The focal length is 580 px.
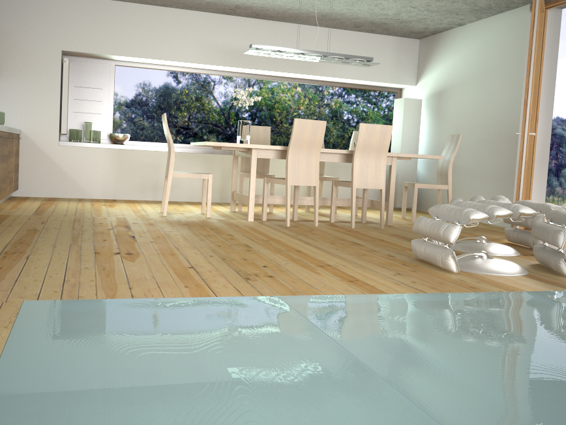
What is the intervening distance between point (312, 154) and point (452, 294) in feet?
9.19

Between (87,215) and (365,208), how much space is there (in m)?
2.83

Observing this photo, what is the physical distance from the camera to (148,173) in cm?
732

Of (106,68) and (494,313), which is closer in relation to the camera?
(494,313)

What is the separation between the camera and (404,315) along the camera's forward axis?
252 cm

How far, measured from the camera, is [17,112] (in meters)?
6.75

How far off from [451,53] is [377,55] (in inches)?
41.0

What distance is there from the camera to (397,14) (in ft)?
23.0

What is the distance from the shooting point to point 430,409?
1.58 m

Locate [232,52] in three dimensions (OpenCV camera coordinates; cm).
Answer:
(-66, -209, 750)

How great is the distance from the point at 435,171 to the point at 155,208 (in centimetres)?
385

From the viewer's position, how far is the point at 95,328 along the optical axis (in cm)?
206

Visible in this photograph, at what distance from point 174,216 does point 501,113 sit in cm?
390

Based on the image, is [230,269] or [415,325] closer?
[415,325]

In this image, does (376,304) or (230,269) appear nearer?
(376,304)

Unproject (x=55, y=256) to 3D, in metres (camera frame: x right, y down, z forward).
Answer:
(-1.33, 0.26, 3.34)

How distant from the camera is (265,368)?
1790 millimetres

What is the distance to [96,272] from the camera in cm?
298

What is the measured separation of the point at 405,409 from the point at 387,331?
716 millimetres

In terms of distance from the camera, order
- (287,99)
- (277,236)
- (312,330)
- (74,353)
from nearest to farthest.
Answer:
1. (74,353)
2. (312,330)
3. (277,236)
4. (287,99)

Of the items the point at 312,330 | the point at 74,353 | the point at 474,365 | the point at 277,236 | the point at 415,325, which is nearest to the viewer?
the point at 74,353

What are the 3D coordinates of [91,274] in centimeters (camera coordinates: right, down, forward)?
(-98, 32, 293)

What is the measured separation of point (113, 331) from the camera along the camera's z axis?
80.4 inches
